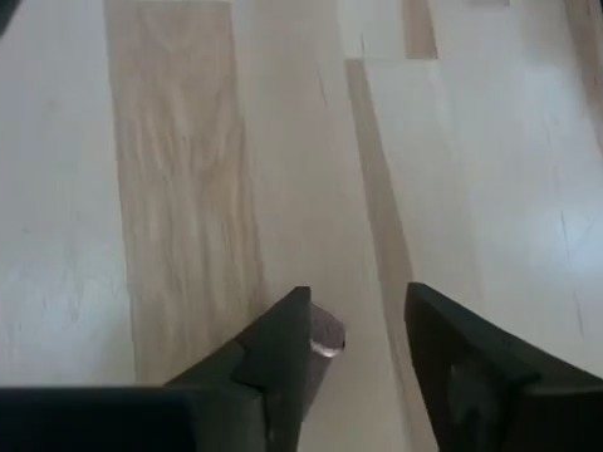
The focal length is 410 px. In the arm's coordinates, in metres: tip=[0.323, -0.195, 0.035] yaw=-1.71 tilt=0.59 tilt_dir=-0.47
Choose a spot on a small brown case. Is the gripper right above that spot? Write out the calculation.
Small brown case: pixel (325, 332)
Spot straight below the gripper: (327, 304)
Offset right in the image ≈ -0.002 m
Offset up in the image ≈ -0.009 m
Image right, in the arm's axes = (cos(yaw), sin(yaw)) = (cos(-1.71), sin(-1.71)) = (-0.139, -0.990)
Image up, in the arm's axes = (-sin(yaw), cos(yaw)) = (0.990, -0.139)
Move = offset right · image right + offset up · image up = -0.002 · (-0.139, -0.990) + (-0.009) · (0.990, -0.139) = (-0.009, 0.003) m
Goal = tip + move = (0.323, -0.195) + (-0.009, 0.003) = (0.314, -0.192) m
Length of the move = √((-0.009)² + 0.003²) = 0.009 m
Lined up (within 0.02 m)? 0.009 < 0.02, so yes
